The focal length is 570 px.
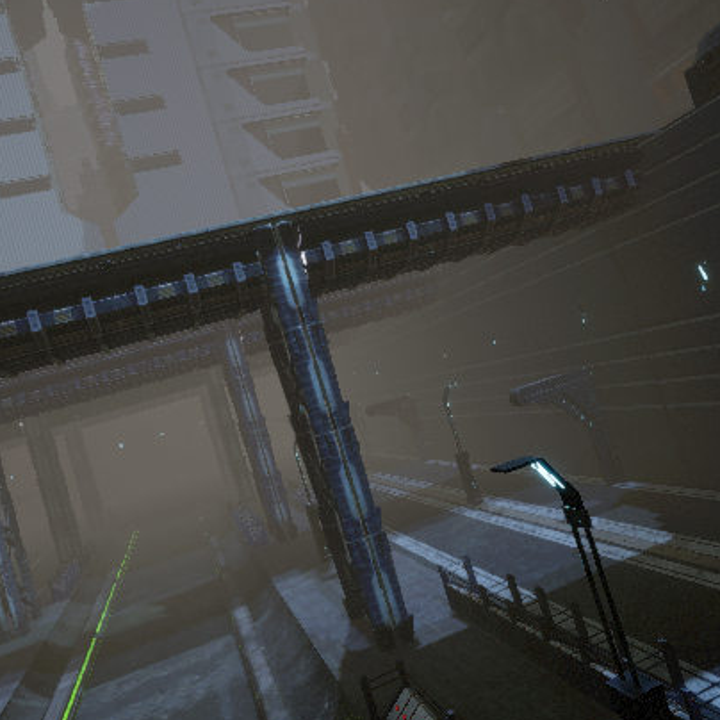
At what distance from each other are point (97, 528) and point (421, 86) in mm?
52246

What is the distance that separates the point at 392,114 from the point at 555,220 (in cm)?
4910

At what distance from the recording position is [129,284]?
47.2 ft

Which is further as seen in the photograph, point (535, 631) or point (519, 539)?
point (519, 539)

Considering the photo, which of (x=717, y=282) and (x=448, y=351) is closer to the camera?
(x=717, y=282)

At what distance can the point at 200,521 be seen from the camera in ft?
161

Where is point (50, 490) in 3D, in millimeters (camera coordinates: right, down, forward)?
(-23829, 10087, 41341)

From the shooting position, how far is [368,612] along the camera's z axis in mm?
16093

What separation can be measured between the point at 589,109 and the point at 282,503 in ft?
106

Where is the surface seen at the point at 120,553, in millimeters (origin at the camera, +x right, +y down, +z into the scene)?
(-17981, 14447, 40736)

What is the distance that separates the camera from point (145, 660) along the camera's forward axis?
21753mm

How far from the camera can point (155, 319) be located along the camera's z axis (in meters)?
15.0

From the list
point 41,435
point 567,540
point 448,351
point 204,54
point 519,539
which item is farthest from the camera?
point 204,54

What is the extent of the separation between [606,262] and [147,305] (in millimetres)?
16914

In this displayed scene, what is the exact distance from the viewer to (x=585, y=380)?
2472cm

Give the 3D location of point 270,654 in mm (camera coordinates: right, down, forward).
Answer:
(-3169, 10141, 19352)

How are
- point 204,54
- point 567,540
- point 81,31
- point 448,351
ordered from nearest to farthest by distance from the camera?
point 567,540 < point 448,351 < point 204,54 < point 81,31

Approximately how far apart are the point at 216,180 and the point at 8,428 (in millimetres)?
30874

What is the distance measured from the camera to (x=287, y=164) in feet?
193

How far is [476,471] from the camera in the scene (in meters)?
34.1

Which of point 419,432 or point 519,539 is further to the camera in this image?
point 419,432

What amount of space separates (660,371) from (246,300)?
1512 centimetres

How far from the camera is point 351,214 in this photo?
16327mm
